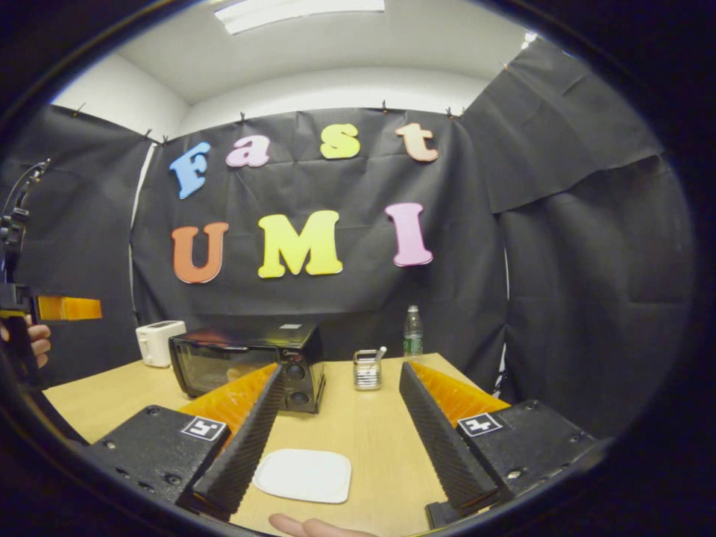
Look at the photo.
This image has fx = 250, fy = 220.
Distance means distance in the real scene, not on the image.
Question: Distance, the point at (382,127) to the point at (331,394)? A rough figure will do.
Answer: approximately 137 cm

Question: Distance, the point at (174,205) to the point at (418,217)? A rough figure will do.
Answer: approximately 121 cm

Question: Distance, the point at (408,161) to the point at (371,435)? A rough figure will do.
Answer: approximately 121 cm

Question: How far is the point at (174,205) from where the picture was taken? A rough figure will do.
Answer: approximately 92 cm

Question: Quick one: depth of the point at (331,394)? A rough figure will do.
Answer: approximately 54 cm

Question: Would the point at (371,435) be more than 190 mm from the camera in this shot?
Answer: yep

